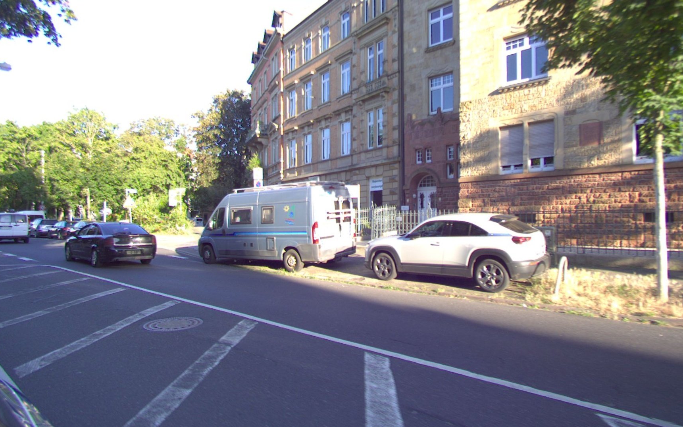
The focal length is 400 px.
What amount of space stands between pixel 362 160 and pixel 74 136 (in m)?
40.1

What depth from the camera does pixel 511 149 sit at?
53.3 feet

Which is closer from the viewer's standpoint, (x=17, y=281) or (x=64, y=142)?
(x=17, y=281)

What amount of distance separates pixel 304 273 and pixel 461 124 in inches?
412

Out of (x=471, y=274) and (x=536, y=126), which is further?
(x=536, y=126)

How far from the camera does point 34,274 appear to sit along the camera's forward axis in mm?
10082

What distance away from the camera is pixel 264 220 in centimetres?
1203

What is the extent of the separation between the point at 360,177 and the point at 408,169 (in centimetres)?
387

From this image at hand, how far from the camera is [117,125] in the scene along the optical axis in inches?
2032

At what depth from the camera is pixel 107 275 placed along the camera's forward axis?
10.2 meters

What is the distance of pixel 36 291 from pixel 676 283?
42.4ft

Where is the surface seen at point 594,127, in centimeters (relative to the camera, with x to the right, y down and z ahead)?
(906, -300, 1424)

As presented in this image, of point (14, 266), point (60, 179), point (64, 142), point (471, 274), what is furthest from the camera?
point (64, 142)

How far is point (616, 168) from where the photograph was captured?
45.2 feet

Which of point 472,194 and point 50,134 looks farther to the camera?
point 50,134

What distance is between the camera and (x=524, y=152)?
1574cm

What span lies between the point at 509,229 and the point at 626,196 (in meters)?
8.54

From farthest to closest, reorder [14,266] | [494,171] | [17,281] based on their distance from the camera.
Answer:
[494,171], [14,266], [17,281]

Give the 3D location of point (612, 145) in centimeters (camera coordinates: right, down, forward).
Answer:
(943, -232, 1387)

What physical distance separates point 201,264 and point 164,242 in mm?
1353

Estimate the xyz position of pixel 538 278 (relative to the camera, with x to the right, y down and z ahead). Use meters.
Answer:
(4.23, 1.36, 8.54)

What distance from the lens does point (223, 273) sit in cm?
1086

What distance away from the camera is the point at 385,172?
2244 centimetres
